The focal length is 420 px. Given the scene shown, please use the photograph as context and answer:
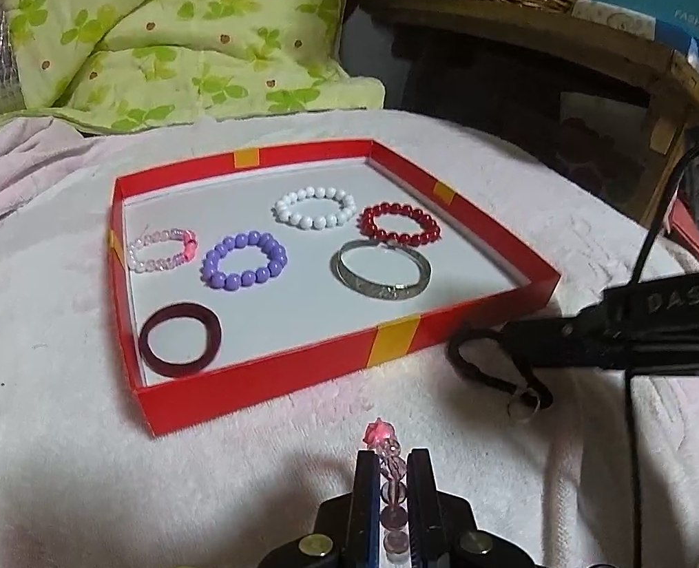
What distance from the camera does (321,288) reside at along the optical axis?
10.28 inches

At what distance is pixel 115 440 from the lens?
0.172 meters

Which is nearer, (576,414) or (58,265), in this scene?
(576,414)

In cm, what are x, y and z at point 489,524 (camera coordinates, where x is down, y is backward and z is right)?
(10.3, -15.4, 6.0)

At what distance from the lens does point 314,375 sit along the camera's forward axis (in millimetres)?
199

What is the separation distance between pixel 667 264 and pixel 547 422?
354 mm

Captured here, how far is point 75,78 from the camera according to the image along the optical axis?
0.665m

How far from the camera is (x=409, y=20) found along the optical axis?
82.9 cm

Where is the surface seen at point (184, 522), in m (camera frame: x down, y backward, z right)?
(0.095, -0.144, -0.071)

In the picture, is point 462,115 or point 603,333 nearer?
point 603,333

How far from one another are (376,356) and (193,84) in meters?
0.712

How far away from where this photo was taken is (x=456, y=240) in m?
0.334

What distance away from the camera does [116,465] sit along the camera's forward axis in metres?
0.161

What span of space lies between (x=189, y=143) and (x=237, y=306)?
37.5 centimetres

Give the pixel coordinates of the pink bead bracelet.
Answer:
(390, 487)

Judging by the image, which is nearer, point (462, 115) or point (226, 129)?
point (226, 129)

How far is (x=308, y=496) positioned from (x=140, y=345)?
0.390 ft

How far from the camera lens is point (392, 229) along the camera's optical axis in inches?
13.06
